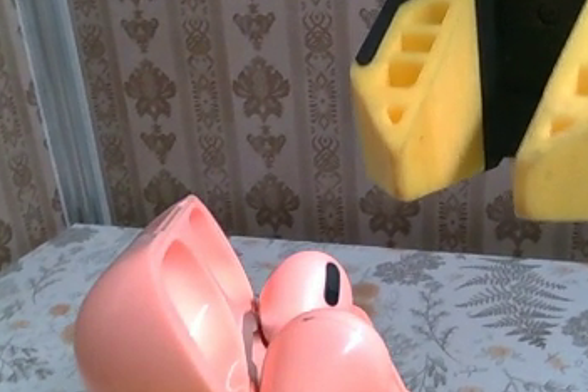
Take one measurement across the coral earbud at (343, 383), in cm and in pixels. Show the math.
Actual size ≈ 1.5 cm
Edges: (260, 383), (394, 383)
Size in the image = 394 - 260 = 134 px
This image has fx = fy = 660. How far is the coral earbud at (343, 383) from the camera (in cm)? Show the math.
Distance = focal length · actual size / size in the image = 660 · 1.5 / 134 = 7.4 cm
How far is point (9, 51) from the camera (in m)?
0.74
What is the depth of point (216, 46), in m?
0.73
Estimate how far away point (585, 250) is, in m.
0.69
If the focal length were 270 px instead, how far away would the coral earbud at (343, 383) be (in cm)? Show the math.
Distance = focal length · actual size / size in the image = 270 · 1.5 / 134 = 3.0 cm
